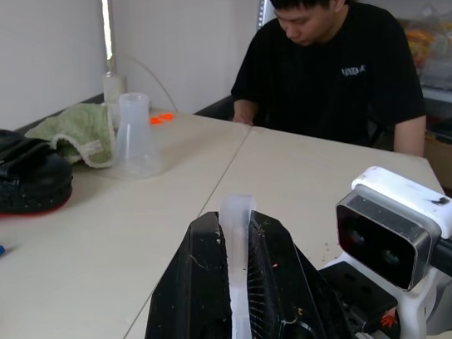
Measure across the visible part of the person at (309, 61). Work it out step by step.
Physical size ≈ 49.5 cm
Edge pixels: (246, 50), (419, 82)
Size in pixels = √((419 - 246)² + (82 - 50)²) = 176 px
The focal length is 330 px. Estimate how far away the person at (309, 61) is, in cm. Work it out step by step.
Distance from the camera = focal length × physical size / size in pixels = 330 × 49.5 / 176 = 92.8 cm
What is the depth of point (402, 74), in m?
0.858
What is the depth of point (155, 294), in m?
0.067
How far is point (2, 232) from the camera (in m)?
0.418
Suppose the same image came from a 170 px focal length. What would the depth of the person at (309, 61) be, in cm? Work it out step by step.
Distance from the camera = focal length × physical size / size in pixels = 170 × 49.5 / 176 = 47.8 cm
